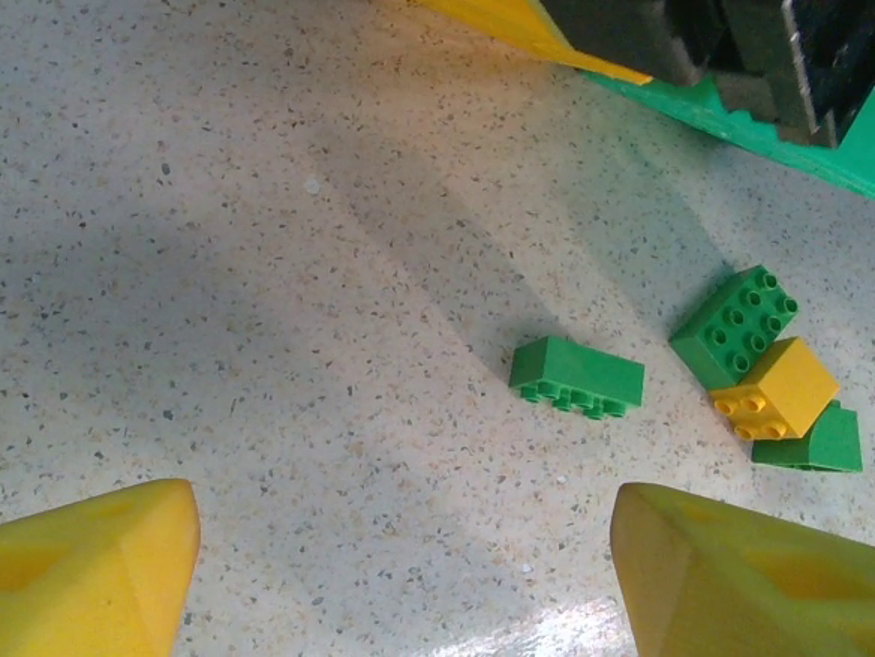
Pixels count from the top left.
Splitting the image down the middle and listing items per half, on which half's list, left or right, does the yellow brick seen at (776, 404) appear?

Right.

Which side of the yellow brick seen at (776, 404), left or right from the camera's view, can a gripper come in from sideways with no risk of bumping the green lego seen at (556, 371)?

Right.

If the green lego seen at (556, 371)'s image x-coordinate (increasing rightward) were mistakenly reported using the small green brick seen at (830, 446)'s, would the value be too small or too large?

Too large.

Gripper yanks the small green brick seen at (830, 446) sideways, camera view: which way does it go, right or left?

Left.

